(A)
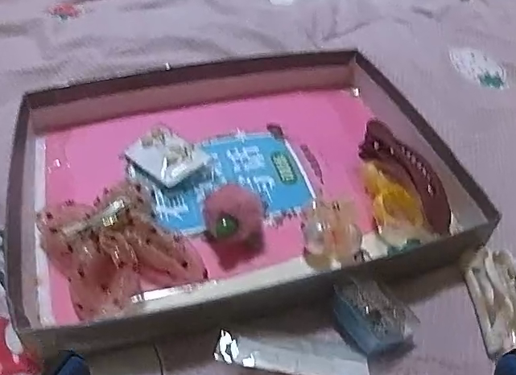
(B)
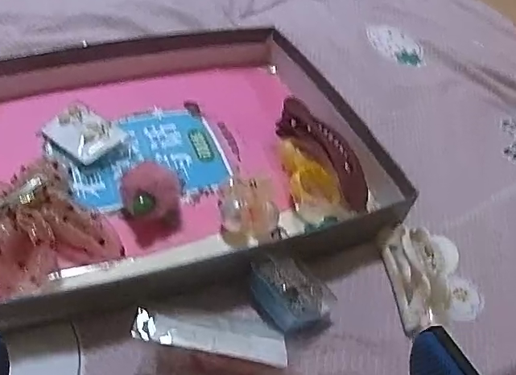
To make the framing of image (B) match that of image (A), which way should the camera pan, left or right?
Left
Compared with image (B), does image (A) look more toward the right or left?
Left
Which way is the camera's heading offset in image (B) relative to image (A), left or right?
Right
